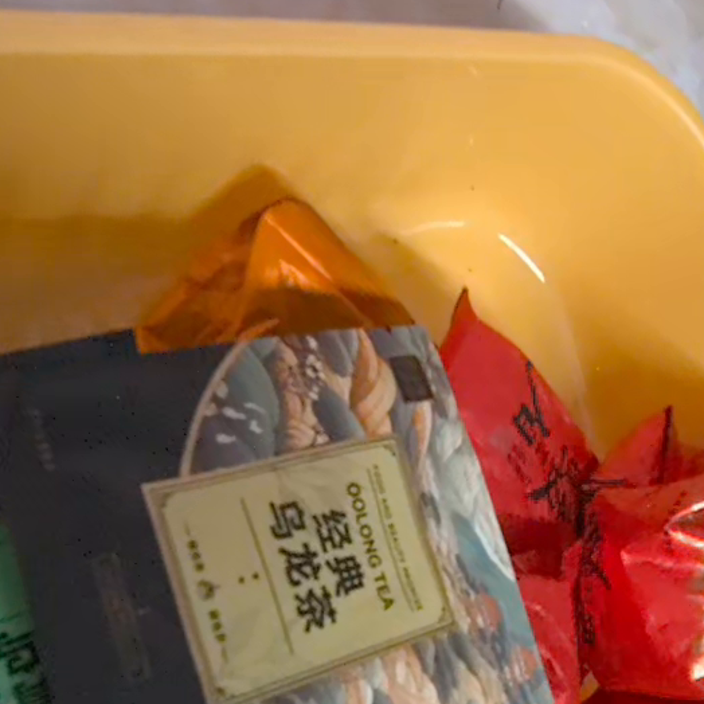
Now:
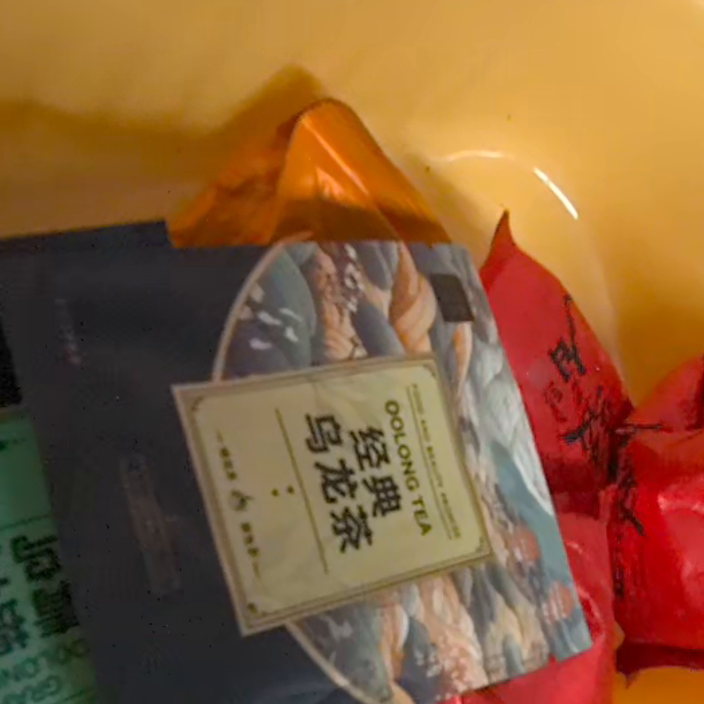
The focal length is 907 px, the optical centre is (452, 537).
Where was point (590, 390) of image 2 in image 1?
[555, 450]
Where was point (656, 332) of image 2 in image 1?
[621, 385]
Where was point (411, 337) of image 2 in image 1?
[372, 421]
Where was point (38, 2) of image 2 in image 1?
[9, 133]
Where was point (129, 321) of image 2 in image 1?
[100, 426]
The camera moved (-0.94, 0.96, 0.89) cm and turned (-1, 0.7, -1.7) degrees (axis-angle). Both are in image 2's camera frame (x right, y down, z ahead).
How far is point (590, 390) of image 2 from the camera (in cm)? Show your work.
In image 1: (555, 450)
Lens distortion: small, but non-square pixels can throw off triangulation
Estimated depth ≈ 21.6 cm
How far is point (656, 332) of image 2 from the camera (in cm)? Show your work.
In image 1: (621, 385)
Lens distortion: small, but non-square pixels can throw off triangulation
Estimated depth ≈ 24.7 cm
